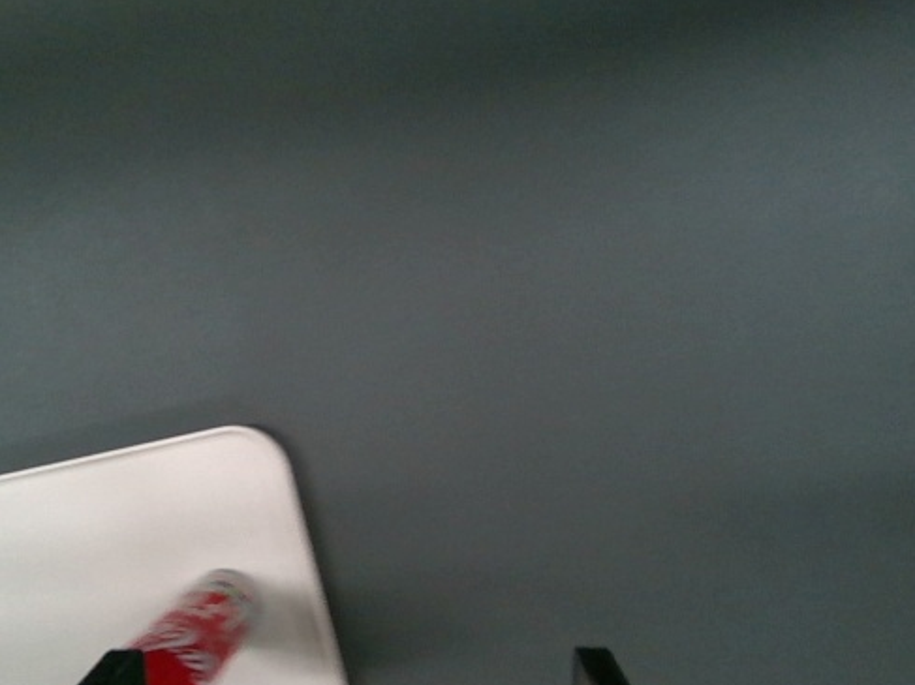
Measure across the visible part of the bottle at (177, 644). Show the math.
Physical span ≈ 4.8 cm
Endpoints: (151, 625), (218, 674)
Span in pixels = √((218 - 151)² + (674 - 625)²) = 83 px
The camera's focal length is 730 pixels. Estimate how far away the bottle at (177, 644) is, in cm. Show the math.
Distance = focal length × physical span / span in pixels = 730 × 4.8 / 83 = 42.2 cm
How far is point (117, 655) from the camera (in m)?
0.131
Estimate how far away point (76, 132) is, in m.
0.447
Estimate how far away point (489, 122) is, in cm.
41.9
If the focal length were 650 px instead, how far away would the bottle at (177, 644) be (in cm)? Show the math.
Distance = focal length × physical span / span in pixels = 650 × 4.8 / 83 = 37.6 cm
